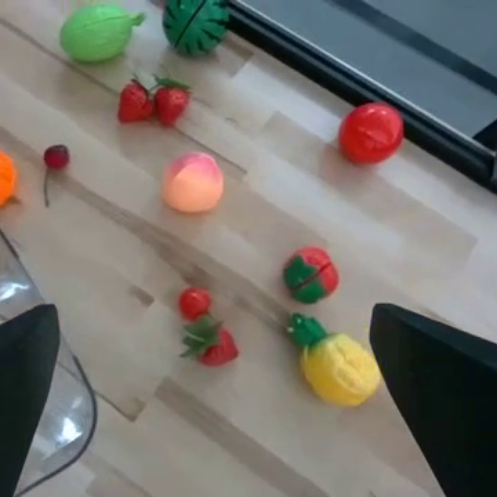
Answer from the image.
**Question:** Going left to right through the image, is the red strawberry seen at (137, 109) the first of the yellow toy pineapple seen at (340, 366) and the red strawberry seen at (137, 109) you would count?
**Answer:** yes

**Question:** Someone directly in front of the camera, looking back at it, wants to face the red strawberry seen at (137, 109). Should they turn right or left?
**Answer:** right

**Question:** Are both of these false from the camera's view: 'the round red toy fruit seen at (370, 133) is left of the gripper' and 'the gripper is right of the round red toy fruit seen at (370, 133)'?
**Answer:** yes

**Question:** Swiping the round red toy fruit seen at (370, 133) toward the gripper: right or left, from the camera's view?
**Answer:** left

